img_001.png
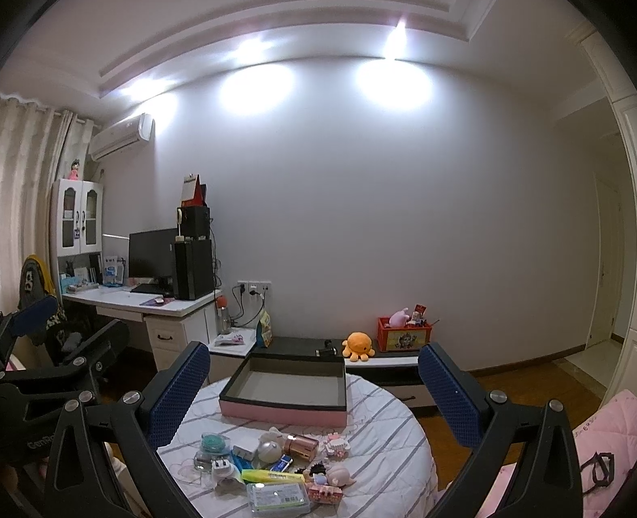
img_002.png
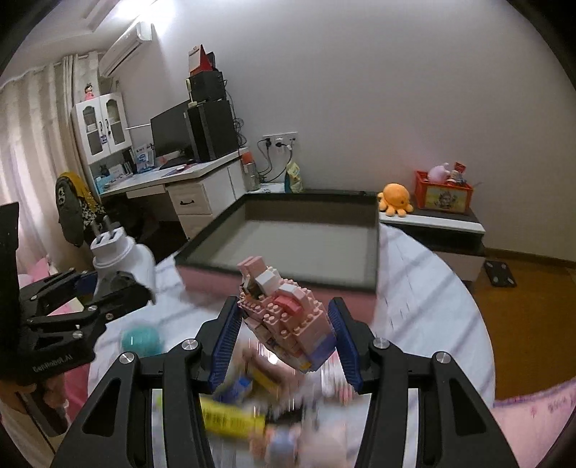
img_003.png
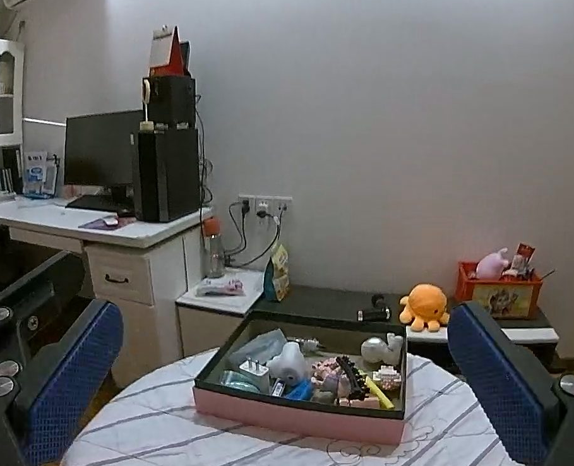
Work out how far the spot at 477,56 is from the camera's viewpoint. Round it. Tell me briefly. 4ft, roughly.
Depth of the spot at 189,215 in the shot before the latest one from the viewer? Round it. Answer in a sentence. Its depth is about 4ft.
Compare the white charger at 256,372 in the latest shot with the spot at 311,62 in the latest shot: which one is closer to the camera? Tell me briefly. The white charger at 256,372 in the latest shot.
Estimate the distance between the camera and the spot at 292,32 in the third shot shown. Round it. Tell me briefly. 5ft.
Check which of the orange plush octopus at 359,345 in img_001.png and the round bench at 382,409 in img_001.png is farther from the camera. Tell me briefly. Looks like the orange plush octopus.
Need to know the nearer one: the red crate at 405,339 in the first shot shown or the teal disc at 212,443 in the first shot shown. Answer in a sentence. Pretty sure it's the teal disc.
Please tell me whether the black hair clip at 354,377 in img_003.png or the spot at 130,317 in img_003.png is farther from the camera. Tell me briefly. the spot at 130,317 in img_003.png
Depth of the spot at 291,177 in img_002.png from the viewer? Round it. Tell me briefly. Roughly 4ft.
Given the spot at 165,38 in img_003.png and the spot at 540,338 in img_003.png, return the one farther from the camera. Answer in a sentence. It's the spot at 165,38 in img_003.png.
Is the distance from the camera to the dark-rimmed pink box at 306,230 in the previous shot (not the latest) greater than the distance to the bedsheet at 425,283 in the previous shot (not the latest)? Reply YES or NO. YES
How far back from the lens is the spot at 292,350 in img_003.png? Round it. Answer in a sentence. It's roughly 2ft from the lens.
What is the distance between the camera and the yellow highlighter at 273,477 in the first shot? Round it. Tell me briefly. Roughly 1ft.
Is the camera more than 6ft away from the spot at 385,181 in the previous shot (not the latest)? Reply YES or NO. NO
